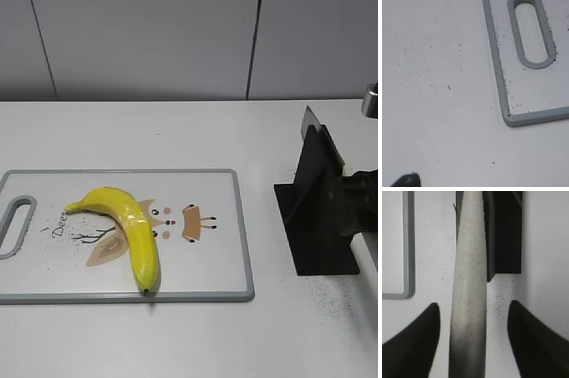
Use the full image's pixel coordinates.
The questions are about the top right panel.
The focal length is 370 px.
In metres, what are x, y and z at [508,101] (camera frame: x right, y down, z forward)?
(0.033, 0.008, 0.363)

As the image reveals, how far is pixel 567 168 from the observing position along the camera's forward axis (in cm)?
32.7

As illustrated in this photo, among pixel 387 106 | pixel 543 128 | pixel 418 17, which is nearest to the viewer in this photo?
pixel 543 128

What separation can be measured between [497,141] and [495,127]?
0.015 meters

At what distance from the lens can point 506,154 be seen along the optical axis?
341 millimetres

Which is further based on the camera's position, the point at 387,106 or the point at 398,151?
the point at 387,106

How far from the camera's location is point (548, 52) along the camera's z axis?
1.275 ft

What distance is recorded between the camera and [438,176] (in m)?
0.337

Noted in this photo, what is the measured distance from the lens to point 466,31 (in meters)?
0.423

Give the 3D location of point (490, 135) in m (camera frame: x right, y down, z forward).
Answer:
(0.015, 0.041, 0.353)

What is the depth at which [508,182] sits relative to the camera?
32.6 centimetres

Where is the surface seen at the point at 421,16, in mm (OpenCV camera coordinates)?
(-64, -92, 443)

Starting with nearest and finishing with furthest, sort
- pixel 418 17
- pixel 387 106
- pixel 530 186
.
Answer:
pixel 530 186 → pixel 387 106 → pixel 418 17

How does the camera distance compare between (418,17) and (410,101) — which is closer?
(410,101)

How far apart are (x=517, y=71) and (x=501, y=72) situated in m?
0.016

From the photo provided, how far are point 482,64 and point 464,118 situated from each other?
67 millimetres

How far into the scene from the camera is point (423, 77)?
397 mm

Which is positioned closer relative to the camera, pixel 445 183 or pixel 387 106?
pixel 445 183

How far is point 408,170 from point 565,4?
0.251 meters

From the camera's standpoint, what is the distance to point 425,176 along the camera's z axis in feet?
1.110

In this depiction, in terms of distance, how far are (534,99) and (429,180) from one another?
12.7cm

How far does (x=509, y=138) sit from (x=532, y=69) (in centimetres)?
7.9

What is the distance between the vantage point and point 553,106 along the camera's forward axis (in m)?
0.353
